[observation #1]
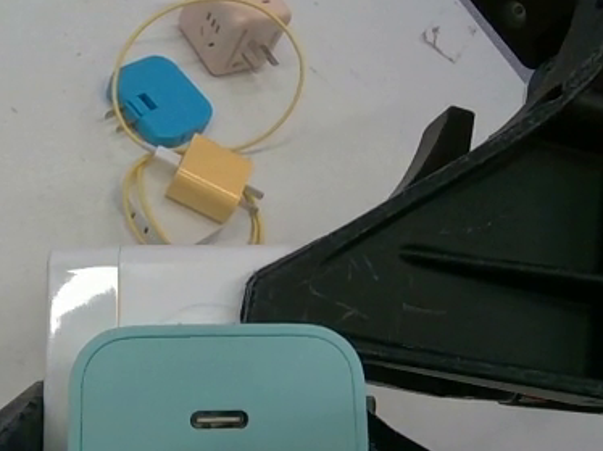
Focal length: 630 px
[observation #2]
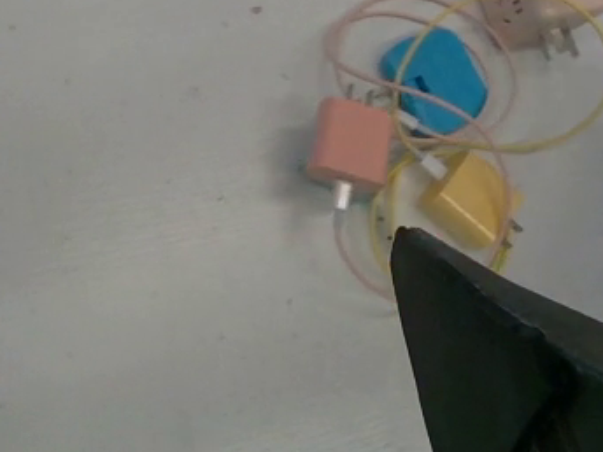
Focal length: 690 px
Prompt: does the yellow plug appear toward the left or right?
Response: right

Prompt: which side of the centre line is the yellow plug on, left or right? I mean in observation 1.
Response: left

